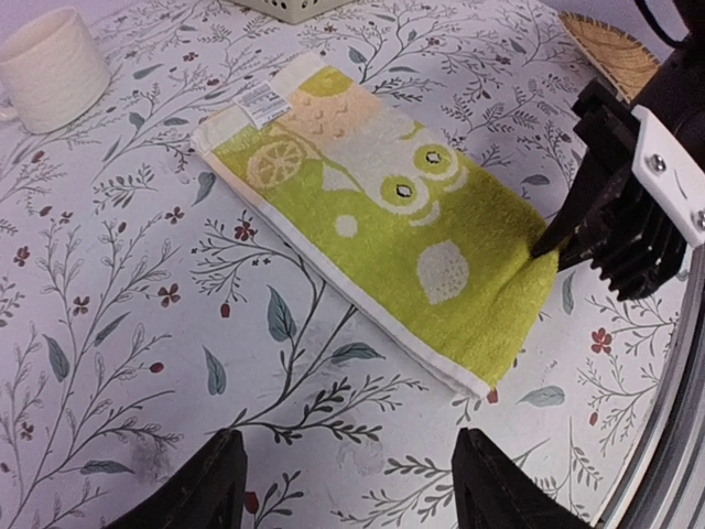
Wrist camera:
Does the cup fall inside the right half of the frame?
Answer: no
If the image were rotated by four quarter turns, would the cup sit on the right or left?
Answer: left
